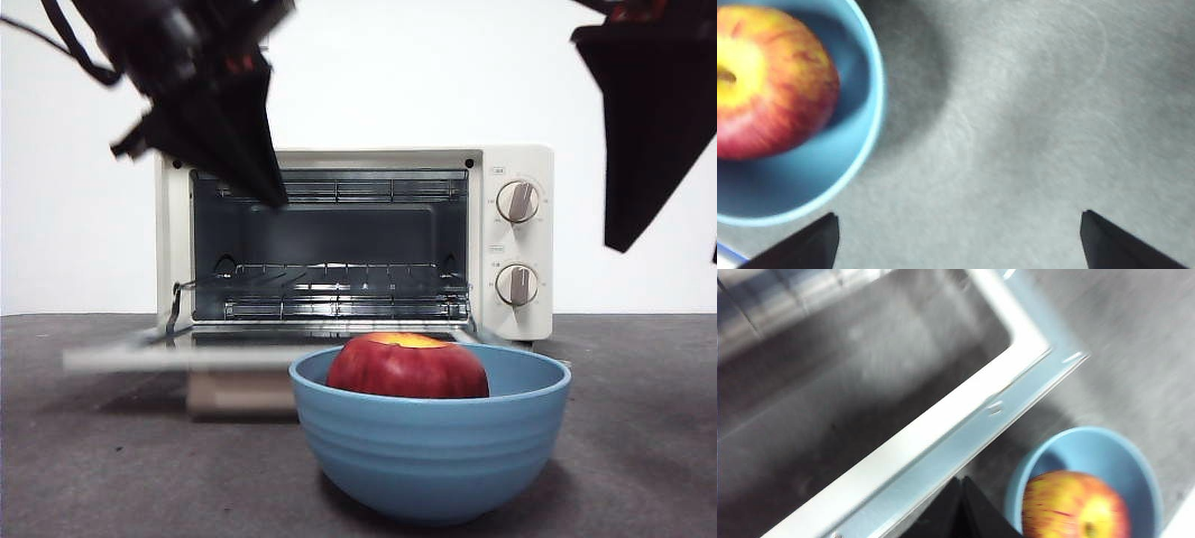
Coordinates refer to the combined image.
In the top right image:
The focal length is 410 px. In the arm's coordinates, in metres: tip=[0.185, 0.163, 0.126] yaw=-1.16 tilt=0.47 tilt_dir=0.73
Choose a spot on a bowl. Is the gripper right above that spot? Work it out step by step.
Bowl: pixel (858, 111)
Spot straight below the gripper: (989, 192)
Offset right in the image ≈ -0.073 m
Offset up in the image ≈ 0.045 m
Image right, in the arm's axes = (cos(yaw), sin(yaw)) = (cos(-1.16), sin(-1.16)) = (0.399, -0.917)
Image up, in the arm's axes = (-sin(yaw), cos(yaw)) = (0.917, 0.399)
Move = offset right × image right + offset up × image up = -0.073 × (0.399, -0.917) + 0.045 × (0.917, 0.399) = (0.012, 0.085) m
Target = tip + move = (0.185, 0.163) + (0.012, 0.085) = (0.197, 0.248) m
Length of the move = √(0.012² + 0.085²) = 0.086 m
Lined up (within 0.02 m)? 0.086 ≥ 0.02, so no
